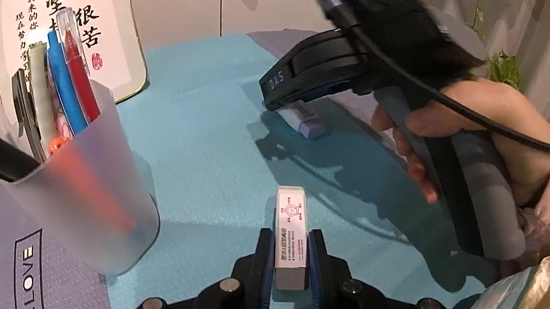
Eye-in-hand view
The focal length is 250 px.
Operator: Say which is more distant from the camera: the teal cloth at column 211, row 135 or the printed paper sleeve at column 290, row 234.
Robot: teal cloth
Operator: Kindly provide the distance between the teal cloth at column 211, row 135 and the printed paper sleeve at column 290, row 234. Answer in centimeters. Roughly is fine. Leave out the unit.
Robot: 13
